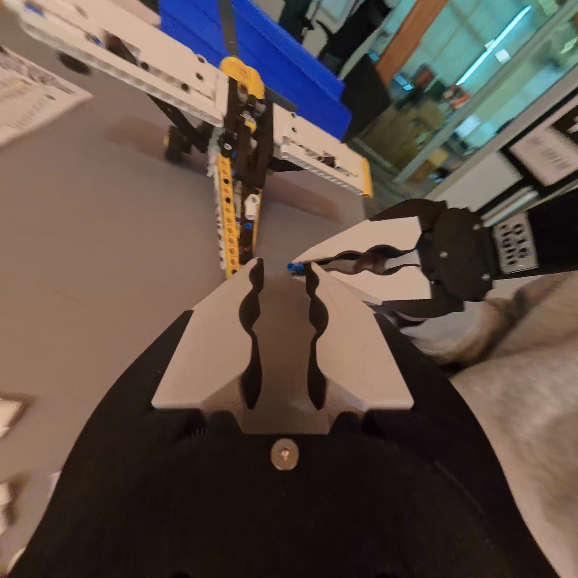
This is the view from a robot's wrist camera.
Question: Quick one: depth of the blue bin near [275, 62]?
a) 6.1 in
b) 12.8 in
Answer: b) 12.8 in

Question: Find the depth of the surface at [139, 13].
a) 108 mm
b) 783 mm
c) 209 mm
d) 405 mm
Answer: d) 405 mm

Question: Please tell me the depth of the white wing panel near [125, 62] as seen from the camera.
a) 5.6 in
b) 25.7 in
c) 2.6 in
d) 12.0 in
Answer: a) 5.6 in

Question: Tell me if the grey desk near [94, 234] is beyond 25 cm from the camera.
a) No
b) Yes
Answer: a) No

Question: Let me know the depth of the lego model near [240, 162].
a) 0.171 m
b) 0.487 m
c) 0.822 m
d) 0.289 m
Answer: a) 0.171 m

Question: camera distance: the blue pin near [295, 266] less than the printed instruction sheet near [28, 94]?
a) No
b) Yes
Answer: b) Yes

